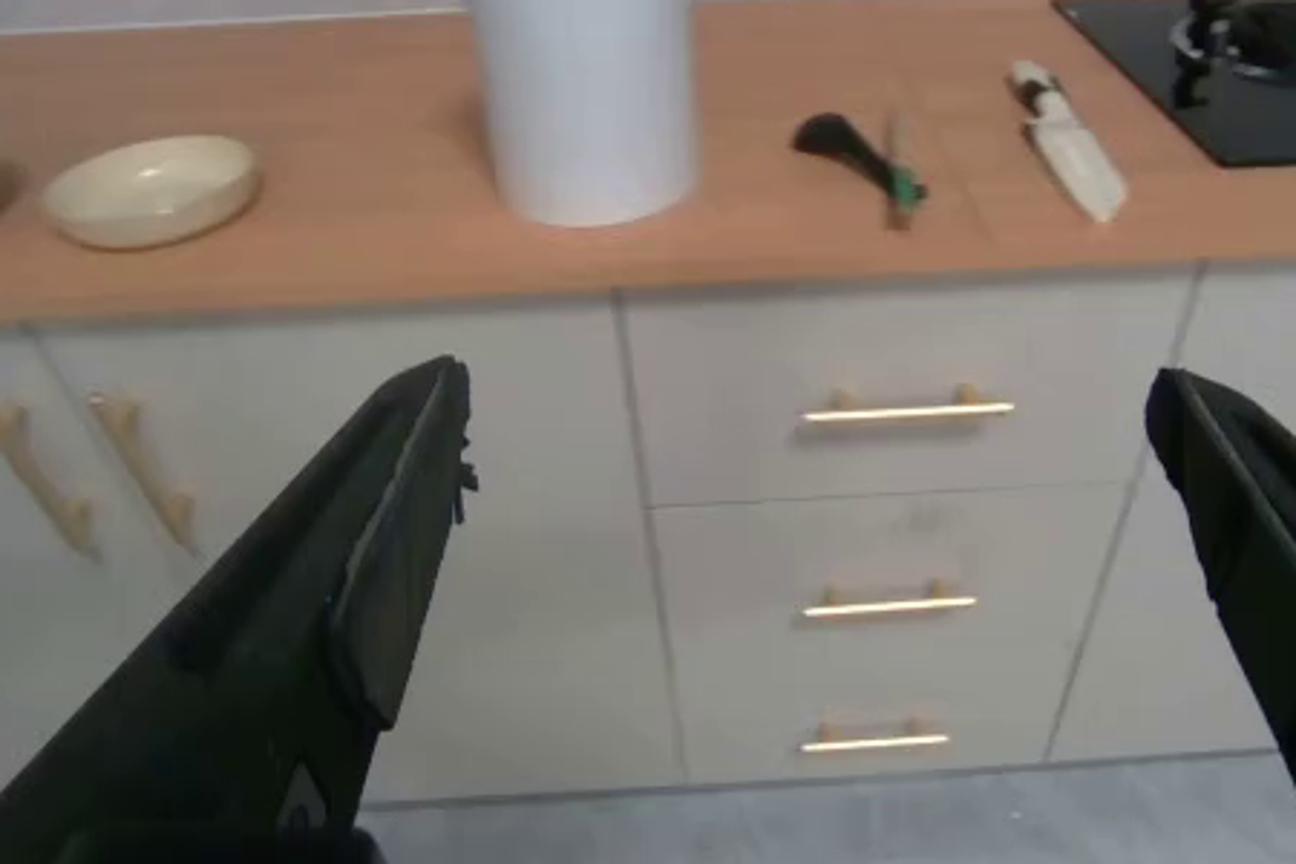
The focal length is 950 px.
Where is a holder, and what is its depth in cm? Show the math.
Location: (574, 50)
Endpoints: (482, 67), (689, 50)
Apparent size = √((689 - 482)² + (67 - 50)²) = 208 px
Physical size ≈ 12.4 cm
Distance from the camera = focal length × physical size / apparent size = 950 × 12.4 / 208 = 56.6 cm
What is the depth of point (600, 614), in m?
0.804
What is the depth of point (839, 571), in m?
0.791
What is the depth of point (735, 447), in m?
0.690
